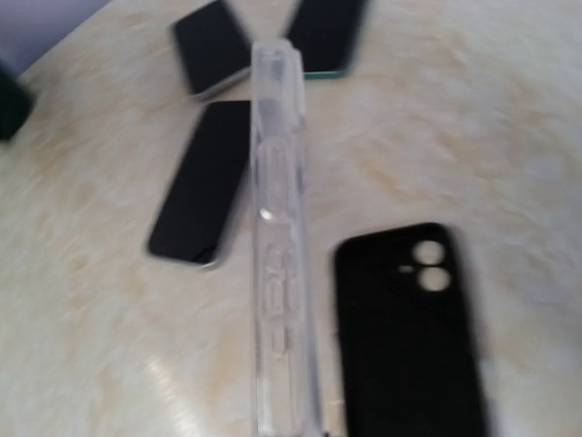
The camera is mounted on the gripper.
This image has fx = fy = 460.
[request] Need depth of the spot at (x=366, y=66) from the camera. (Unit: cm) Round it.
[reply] approx. 37 cm
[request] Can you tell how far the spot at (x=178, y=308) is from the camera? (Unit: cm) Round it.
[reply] approx. 32 cm
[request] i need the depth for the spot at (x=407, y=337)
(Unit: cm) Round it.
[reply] approx. 26 cm
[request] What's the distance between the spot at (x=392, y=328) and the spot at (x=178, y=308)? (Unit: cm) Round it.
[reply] approx. 15 cm
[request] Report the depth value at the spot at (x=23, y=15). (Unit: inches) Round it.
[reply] approx. 22 in
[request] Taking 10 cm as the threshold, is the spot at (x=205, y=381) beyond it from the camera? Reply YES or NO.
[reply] YES
